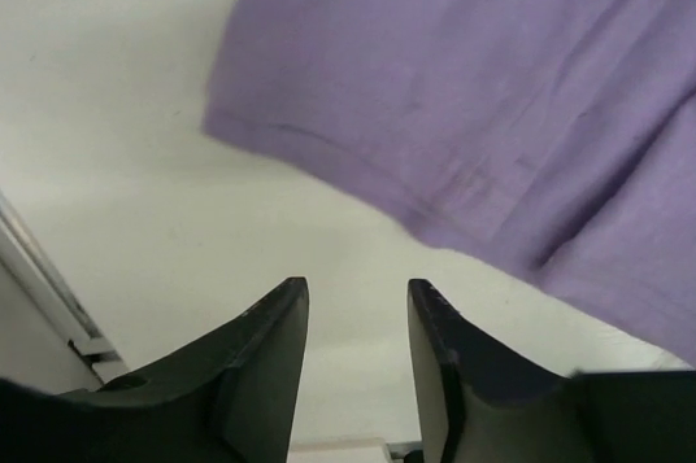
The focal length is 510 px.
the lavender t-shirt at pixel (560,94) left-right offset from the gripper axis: 68 mm to the right
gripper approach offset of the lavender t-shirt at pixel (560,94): 61 mm
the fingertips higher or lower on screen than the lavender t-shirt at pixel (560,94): lower
